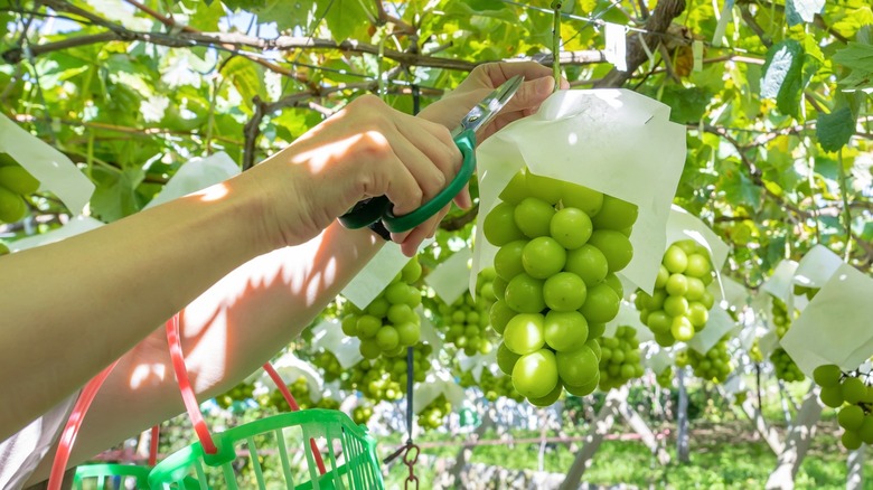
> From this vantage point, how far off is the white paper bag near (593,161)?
Close to 96.4 centimetres.
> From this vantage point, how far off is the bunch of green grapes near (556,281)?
Close to 97.9 centimetres.
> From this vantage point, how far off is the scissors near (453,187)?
Close to 90.9 centimetres.
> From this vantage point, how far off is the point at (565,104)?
Close to 99.4 centimetres.
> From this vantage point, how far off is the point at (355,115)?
Close to 88.0 centimetres.
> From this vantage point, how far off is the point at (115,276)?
Close to 76.4 centimetres.
